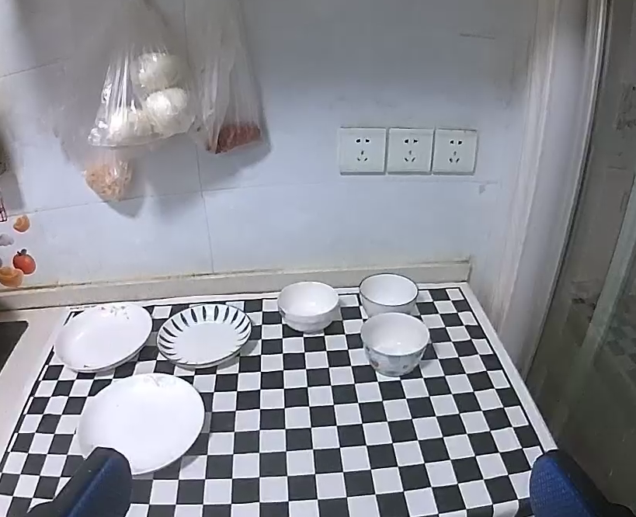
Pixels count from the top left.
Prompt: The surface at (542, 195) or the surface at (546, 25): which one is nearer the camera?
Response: surface at (546, 25)

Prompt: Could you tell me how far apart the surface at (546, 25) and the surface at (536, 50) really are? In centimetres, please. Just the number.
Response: 4.7

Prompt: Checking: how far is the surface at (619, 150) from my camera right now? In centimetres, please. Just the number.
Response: 56.1

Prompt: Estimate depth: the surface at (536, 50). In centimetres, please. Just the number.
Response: 63.8

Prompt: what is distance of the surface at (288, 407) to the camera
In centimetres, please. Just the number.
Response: 66.1

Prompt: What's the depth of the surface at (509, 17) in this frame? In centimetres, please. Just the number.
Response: 68.8

